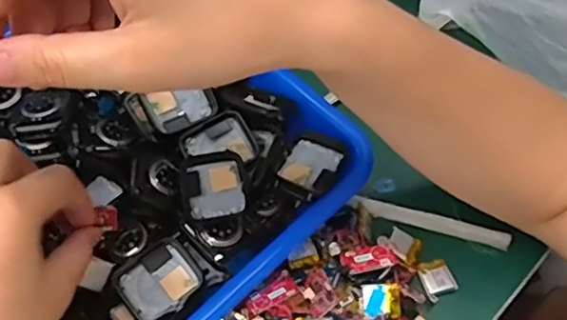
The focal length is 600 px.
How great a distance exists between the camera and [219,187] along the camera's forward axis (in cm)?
34.7

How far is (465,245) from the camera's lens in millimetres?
373

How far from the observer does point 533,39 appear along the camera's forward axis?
0.392m

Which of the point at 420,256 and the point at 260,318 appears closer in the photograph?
the point at 260,318

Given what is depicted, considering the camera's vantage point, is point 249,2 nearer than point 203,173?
Yes

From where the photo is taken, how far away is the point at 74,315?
0.314m

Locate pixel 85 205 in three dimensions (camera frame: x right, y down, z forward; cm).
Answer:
(-10.0, 2.3, 30.4)

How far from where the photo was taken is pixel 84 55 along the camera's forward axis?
0.677ft

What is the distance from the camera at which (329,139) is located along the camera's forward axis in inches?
14.51

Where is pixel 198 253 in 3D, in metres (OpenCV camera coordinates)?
(-0.048, 0.052, 0.336)

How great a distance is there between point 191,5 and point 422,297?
0.225m

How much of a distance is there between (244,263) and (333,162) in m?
0.081

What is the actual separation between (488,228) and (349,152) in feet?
0.324

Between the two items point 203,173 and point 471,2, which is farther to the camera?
point 471,2

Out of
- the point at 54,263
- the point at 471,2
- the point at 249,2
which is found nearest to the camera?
the point at 249,2

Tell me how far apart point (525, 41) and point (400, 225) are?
0.484 feet

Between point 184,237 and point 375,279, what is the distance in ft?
0.363

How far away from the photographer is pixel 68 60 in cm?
20.7

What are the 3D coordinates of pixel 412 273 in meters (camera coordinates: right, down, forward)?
(0.076, 0.067, 0.354)

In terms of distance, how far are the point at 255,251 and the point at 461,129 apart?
0.133m

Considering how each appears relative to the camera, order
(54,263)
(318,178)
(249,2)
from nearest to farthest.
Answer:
(249,2) < (54,263) < (318,178)

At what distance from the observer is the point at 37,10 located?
0.231 meters

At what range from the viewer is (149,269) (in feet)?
1.090
